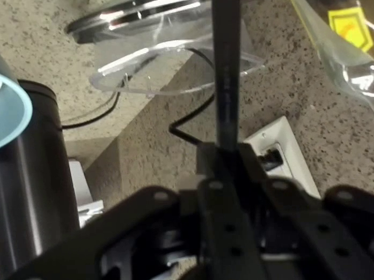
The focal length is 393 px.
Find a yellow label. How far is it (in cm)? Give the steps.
Position in the image: (351, 29)
Opposite edges: (345, 8), (354, 46)
Span in the image = √((354 − 345)² + (46 − 8)²) = 39 px
Physical span ≈ 2.0 cm
Distance from the camera = focal length × physical span ÷ span in the image = 393 × 2.0 ÷ 39 = 20.2 cm
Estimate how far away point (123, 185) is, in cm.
77.9
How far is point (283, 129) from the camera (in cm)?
42.5
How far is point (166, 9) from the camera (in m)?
0.268
